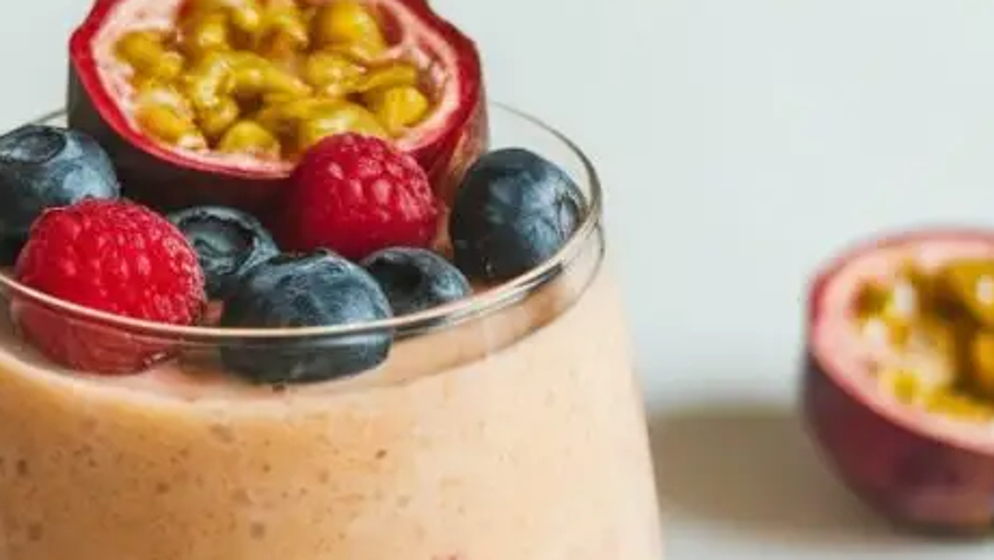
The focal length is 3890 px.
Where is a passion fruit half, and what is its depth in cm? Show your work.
Location: (269, 78)
Edges: (70, 78), (480, 78)
Size in pixels = 480 - 70 = 410 px
Actual size ≈ 5.0 cm
Distance from the camera = focal length · actual size / size in pixels = 3890 · 5.0 / 410 = 47.4 cm
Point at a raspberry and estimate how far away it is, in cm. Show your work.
Location: (106, 282)
Edges: (14, 310), (195, 256)
Size in pixels = √((195 - 14)² + (310 - 256)²) = 189 px
Actual size ≈ 2.1 cm
Distance from the camera = focal length · actual size / size in pixels = 3890 · 2.1 / 189 = 43.2 cm
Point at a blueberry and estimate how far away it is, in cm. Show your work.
Location: (303, 308)
Edges: (223, 327), (390, 310)
Size in pixels = √((390 - 223)² + (327 - 310)²) = 168 px
Actual size ≈ 1.8 cm
Distance from the camera = focal length · actual size / size in pixels = 3890 · 1.8 / 168 = 41.7 cm
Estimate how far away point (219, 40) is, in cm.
48.4
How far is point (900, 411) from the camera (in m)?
0.576
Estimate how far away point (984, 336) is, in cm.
60.2
